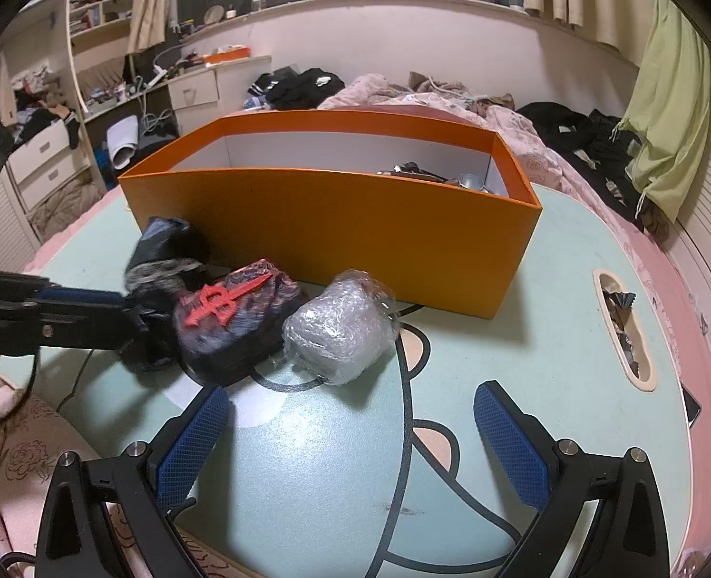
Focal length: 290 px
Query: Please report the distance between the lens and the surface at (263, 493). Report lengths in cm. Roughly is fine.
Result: 9cm
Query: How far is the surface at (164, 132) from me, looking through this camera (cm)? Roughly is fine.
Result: 122cm
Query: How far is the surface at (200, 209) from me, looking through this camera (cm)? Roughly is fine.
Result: 14cm
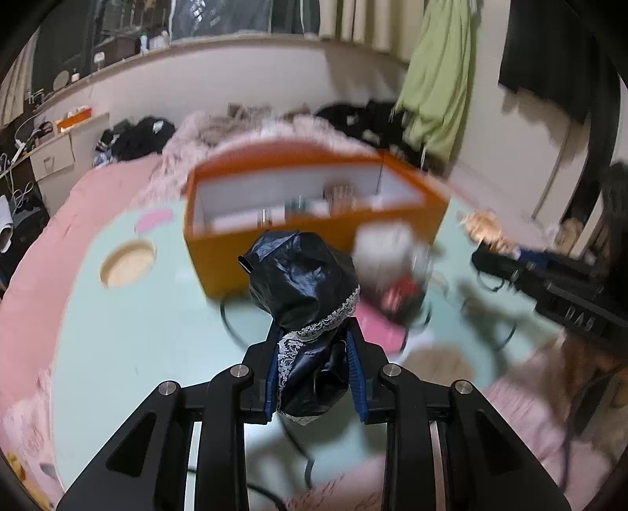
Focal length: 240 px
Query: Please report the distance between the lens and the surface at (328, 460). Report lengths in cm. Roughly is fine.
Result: 11cm
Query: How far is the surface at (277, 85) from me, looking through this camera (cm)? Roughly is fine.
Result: 102cm
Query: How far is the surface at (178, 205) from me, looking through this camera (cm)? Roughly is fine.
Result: 29cm
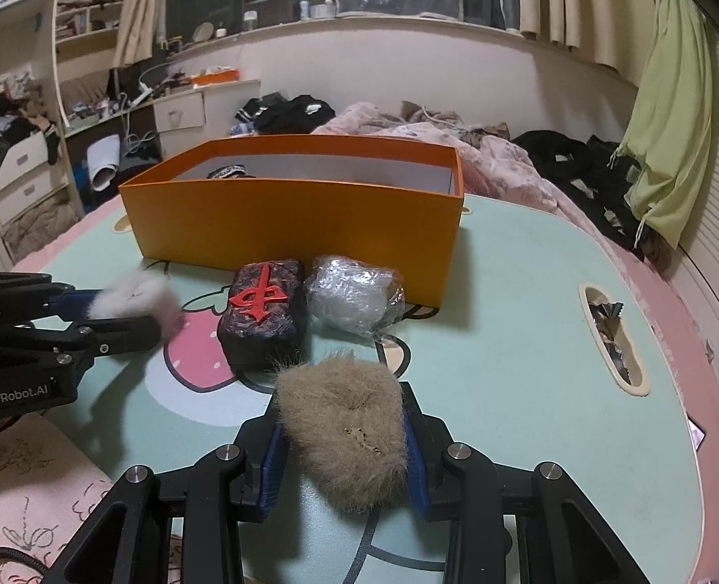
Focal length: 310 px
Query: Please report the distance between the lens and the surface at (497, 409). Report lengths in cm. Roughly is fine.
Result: 13cm
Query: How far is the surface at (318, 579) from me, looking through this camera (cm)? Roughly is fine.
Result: 7cm
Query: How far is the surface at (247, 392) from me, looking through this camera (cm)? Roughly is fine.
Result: 13cm
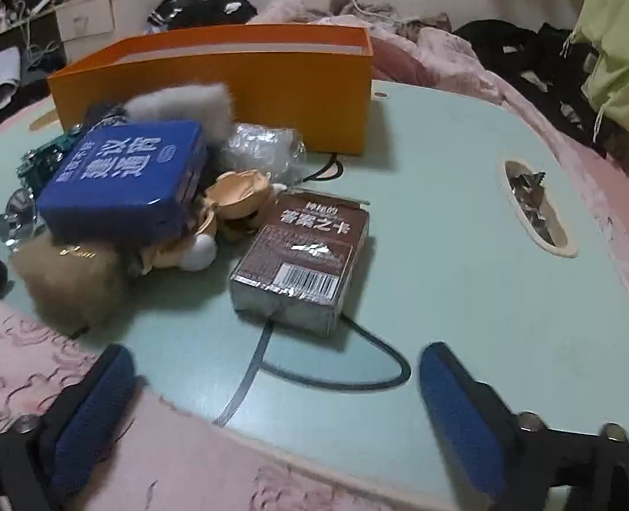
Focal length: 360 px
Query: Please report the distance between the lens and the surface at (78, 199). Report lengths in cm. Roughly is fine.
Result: 12cm
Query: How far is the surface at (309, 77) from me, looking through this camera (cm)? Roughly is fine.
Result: 19cm
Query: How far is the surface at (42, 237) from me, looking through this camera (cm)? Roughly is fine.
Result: 12cm
